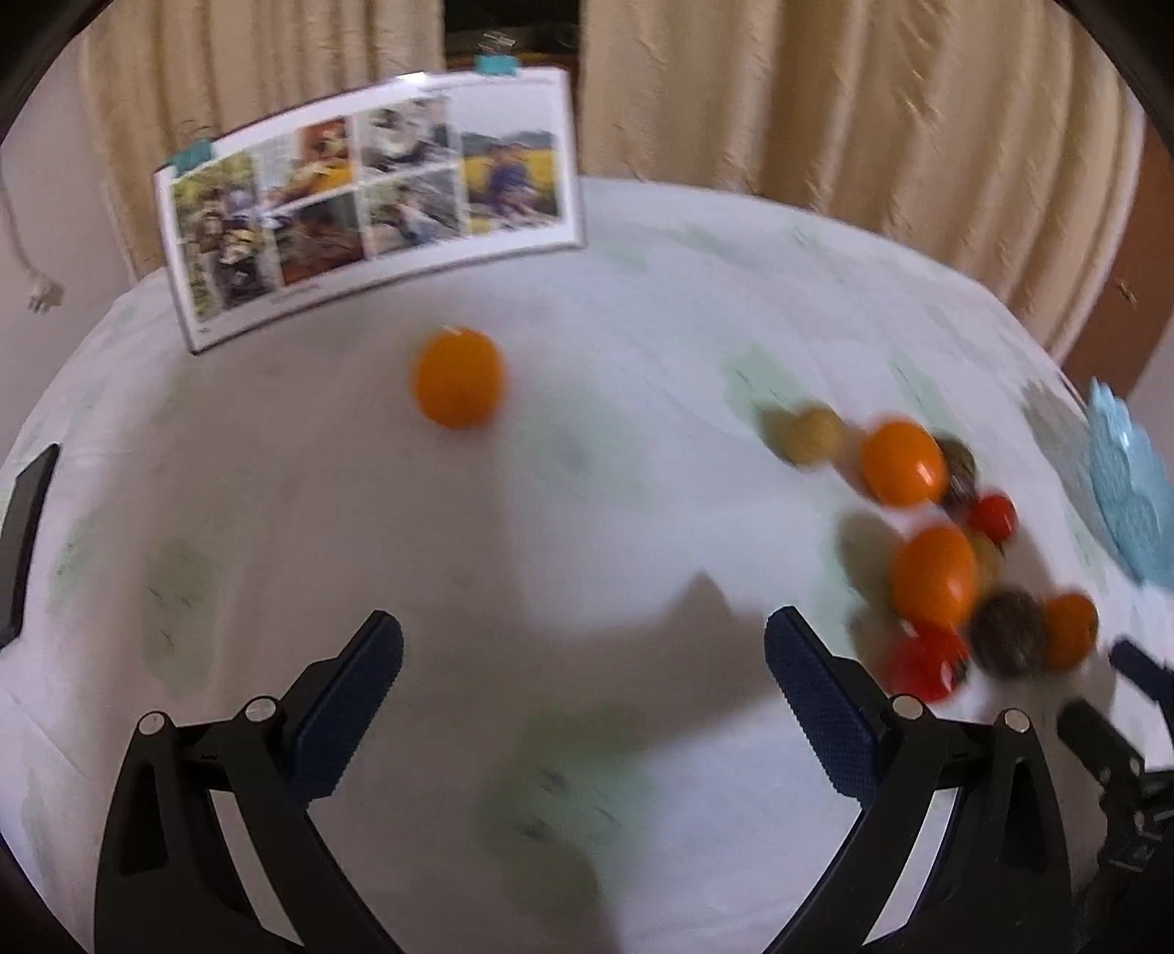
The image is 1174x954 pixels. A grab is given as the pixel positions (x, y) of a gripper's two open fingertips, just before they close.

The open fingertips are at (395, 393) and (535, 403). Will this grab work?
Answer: Yes

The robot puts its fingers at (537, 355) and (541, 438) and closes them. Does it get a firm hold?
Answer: No

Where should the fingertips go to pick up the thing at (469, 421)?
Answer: [[393, 412], [531, 382]]

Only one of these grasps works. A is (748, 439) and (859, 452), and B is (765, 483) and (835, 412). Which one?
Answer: B

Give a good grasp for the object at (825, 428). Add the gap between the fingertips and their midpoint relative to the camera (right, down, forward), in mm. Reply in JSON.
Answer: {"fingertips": [[782, 405], [809, 492]], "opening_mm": 49, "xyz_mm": [89, -16, 173]}

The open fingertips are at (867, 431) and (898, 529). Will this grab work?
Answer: Yes

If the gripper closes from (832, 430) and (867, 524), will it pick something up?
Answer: No

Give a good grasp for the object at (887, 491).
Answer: [[858, 434], [895, 525]]

